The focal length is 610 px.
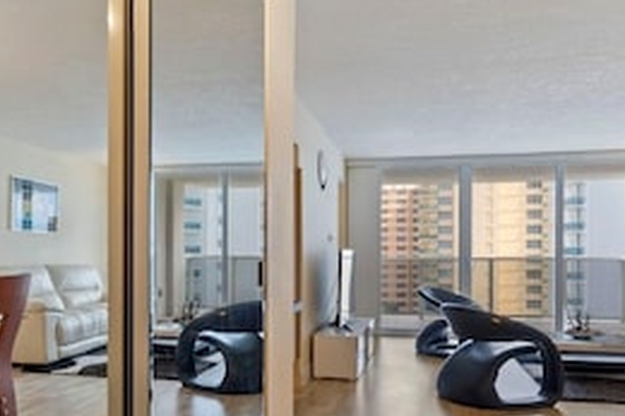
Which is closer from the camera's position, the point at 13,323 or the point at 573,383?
the point at 13,323

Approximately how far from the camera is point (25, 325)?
58.1 inches

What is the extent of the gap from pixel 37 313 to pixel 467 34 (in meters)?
3.04

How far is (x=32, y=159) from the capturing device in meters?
1.42

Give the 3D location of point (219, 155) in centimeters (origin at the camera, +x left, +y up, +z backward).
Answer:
(24, 13, -160)

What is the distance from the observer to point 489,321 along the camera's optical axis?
437 cm

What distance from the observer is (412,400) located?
14.8 ft

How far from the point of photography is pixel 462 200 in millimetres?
8357

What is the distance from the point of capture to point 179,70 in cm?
135

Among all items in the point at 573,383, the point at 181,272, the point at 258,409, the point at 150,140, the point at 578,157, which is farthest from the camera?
the point at 578,157

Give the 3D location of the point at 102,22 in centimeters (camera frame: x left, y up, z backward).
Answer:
(38, 33, -113)

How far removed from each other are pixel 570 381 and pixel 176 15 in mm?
4959

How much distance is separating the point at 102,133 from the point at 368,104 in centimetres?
445

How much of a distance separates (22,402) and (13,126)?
2.45 feet

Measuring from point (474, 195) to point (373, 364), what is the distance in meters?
3.30

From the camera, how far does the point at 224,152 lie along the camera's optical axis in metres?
1.63

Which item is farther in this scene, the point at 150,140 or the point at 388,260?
the point at 388,260

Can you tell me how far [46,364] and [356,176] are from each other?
7.30 m

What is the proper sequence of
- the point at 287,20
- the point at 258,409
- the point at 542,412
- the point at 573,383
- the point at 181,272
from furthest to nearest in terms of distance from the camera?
the point at 573,383 > the point at 542,412 > the point at 287,20 > the point at 258,409 > the point at 181,272

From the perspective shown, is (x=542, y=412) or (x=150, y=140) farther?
(x=542, y=412)

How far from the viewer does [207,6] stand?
1538mm

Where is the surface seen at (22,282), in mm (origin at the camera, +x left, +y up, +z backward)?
(669, -176, -1390)

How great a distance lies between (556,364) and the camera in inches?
169
